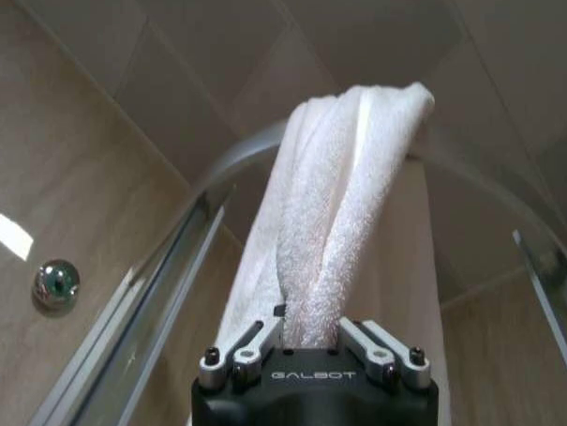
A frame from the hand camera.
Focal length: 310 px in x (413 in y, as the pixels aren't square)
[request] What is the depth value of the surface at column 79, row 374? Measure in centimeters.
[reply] approximately 67.3 centimetres
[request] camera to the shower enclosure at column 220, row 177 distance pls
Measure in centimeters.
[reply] approximately 60.2 centimetres
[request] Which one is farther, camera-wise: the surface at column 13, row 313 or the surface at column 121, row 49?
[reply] the surface at column 121, row 49
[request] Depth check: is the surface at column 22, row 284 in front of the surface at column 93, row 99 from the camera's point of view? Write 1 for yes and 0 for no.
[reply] 1
